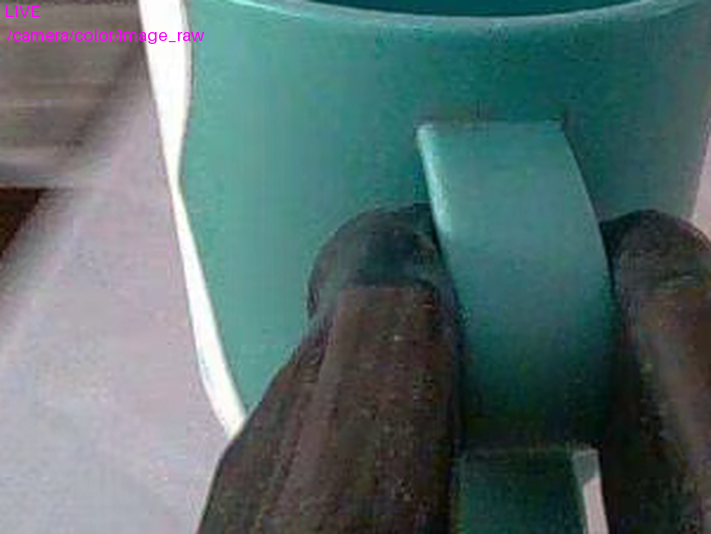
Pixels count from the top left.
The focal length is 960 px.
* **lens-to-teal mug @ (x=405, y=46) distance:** 91 mm
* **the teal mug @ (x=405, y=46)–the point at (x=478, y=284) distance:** 26 mm
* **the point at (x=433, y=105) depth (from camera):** 95 mm
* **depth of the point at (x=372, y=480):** 63 mm
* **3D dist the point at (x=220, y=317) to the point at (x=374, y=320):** 64 mm
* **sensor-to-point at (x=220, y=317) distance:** 134 mm
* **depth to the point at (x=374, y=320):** 73 mm
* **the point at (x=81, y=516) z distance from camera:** 255 mm
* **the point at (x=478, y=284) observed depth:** 81 mm
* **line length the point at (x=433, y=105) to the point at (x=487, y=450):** 34 mm
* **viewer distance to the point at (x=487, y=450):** 82 mm
